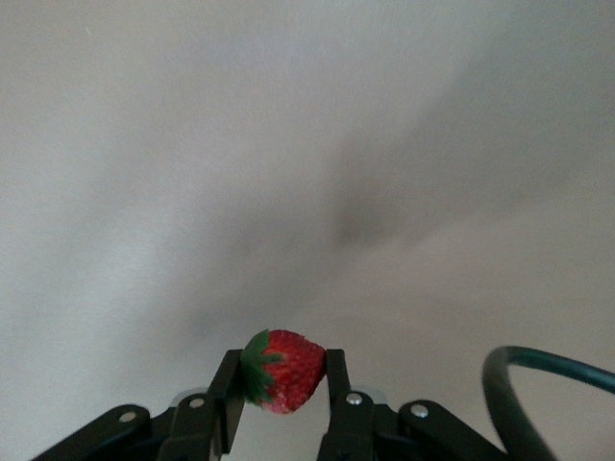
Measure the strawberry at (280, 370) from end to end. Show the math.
True size: about 3.2 cm
Opposite edges: (242, 352), (315, 388)
Size in the image = sqrt((315 - 242)^2 + (388 - 352)^2) = 81 px
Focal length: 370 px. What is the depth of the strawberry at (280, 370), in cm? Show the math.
Distance from the camera = focal length * true size / size in the image = 370 * 3.2 / 81 = 14.6 cm
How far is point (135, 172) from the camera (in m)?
0.239
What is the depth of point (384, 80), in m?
0.209
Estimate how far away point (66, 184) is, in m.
0.244
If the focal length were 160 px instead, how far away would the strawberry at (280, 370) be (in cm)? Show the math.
Distance from the camera = focal length * true size / size in the image = 160 * 3.2 / 81 = 6.3 cm
